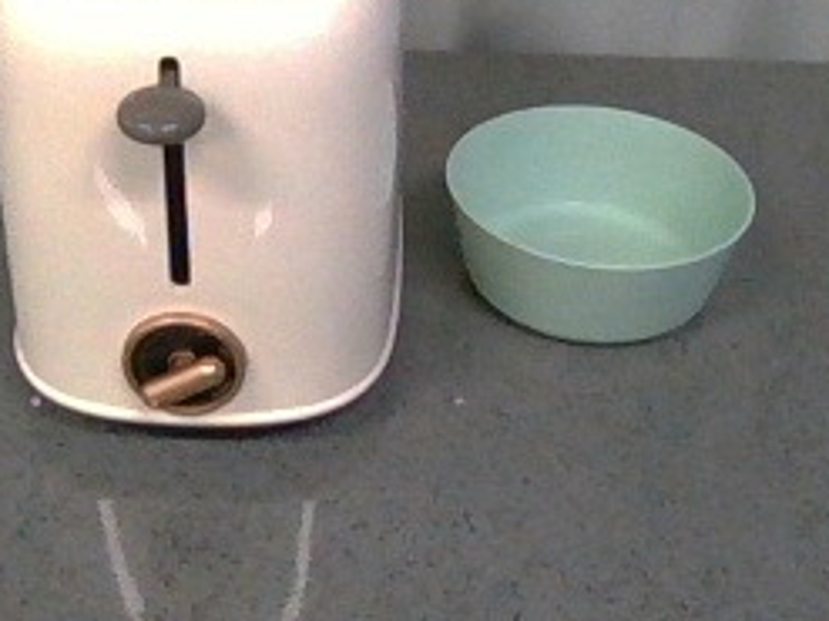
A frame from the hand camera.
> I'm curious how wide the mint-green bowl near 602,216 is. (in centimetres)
11
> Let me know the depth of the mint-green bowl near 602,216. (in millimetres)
580
